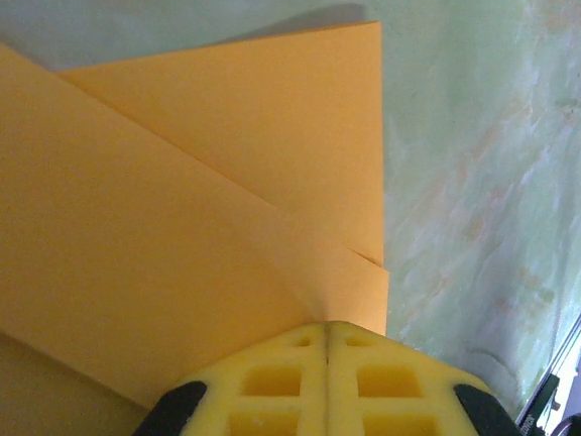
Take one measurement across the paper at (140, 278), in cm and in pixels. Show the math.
True size ≈ 3.4 cm
Endpoints: (85, 375), (206, 166)
Size in the image = √((206 - 85)² + (375 - 166)²) = 241 px
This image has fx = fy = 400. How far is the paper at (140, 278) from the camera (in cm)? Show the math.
Depth = focal length · true size / size in the image = 400 · 3.4 / 241 = 5.6 cm
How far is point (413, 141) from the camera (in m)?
0.103
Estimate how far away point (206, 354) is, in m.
0.070
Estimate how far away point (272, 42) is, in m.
0.064
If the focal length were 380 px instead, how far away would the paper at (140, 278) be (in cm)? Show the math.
Depth = focal length · true size / size in the image = 380 · 3.4 / 241 = 5.4 cm
